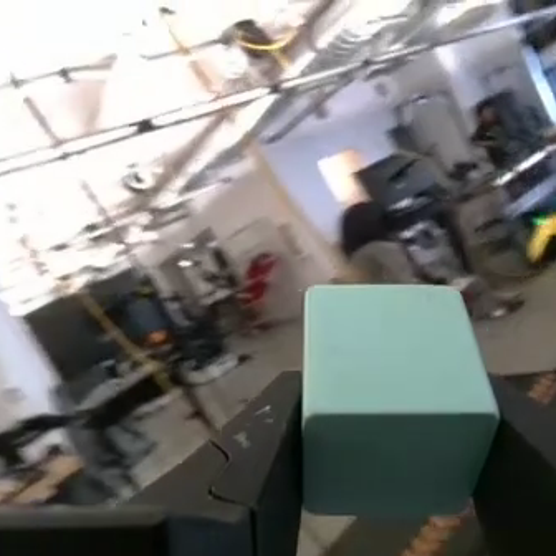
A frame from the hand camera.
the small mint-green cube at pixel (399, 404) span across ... 3.0 cm
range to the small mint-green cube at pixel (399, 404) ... 8.1 cm
